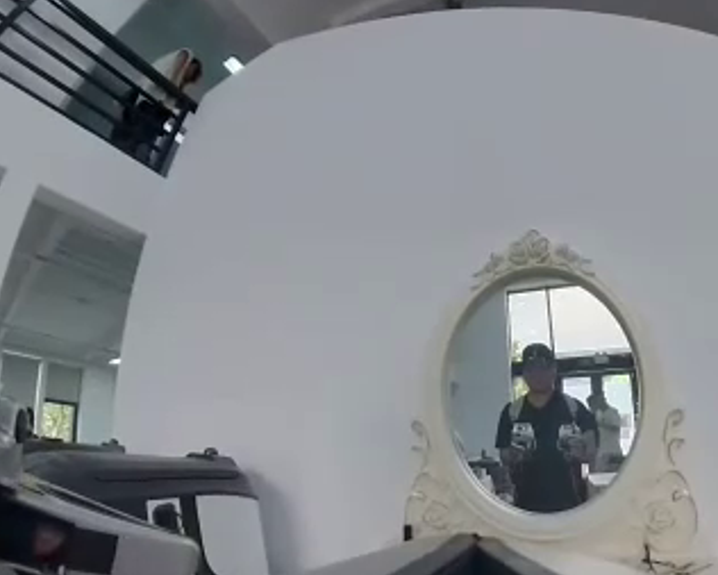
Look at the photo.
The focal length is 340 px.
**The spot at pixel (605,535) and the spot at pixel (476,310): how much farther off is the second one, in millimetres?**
My estimate is 371 mm.

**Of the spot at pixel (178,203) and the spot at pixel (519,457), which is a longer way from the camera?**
The spot at pixel (178,203) is the farther one.

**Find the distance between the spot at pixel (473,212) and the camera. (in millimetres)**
It's roughly 914 mm from the lens.

